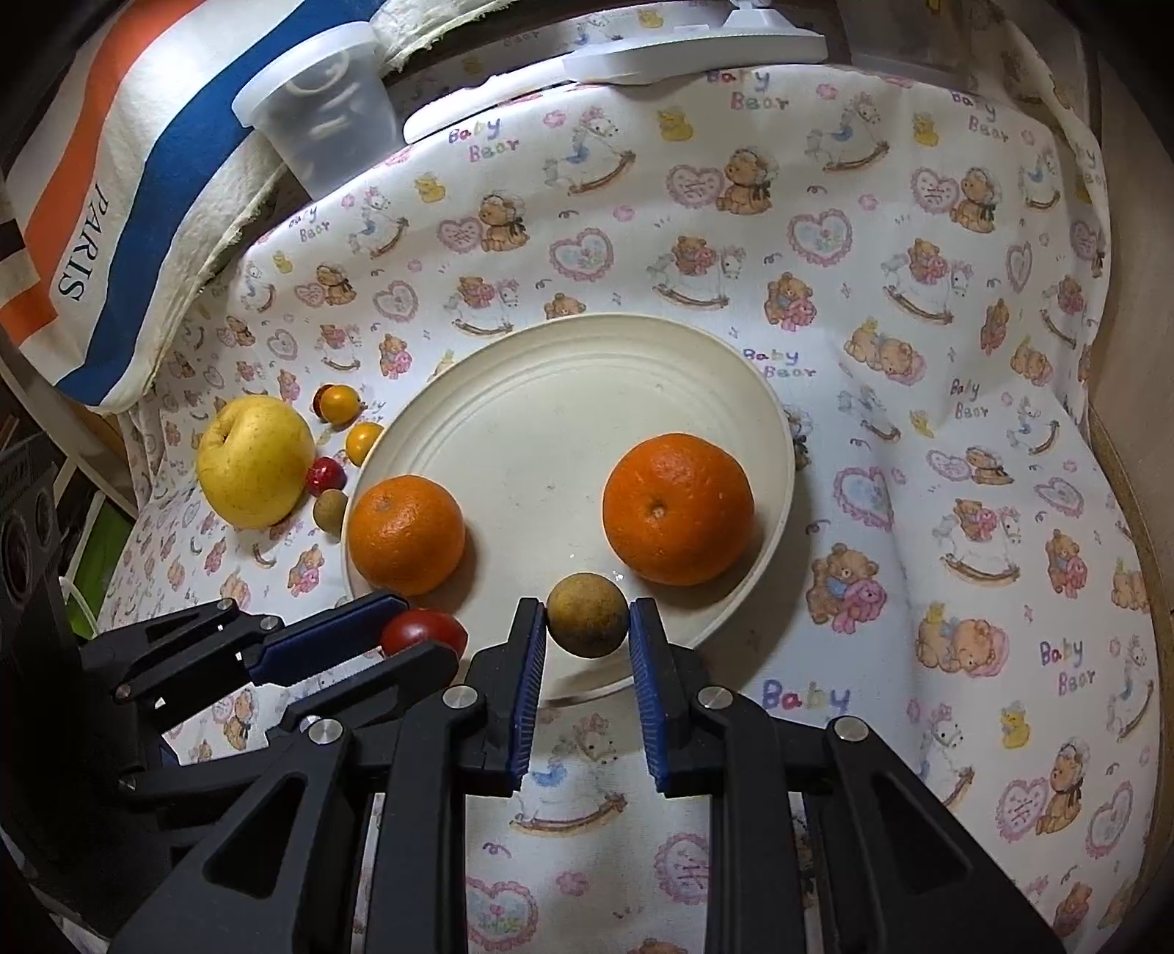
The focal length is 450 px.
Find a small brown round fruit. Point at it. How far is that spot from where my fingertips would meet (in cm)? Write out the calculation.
Where the fingertips would meet: at (591, 619), depth ≈ 12.9 cm
Small brown round fruit: at (587, 613), depth ≈ 11.5 cm
Forward = object depth - fingertip depth = 11.5 - 12.9 = -1.4 cm
Right of the fingertips ≈ -0.1 cm
Down from the fingertips ≈ -0.6 cm
Total distance = sqrt(forward^2 + right^2 + down^2) = sqrt((-1.4)^2 + (-0.1)^2 + (-0.6)^2) = 1.5 cm
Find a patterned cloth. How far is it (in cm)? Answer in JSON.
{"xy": [954, 514], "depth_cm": 14.9}
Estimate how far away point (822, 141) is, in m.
0.144
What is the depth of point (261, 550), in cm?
24.5
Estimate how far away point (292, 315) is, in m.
0.276
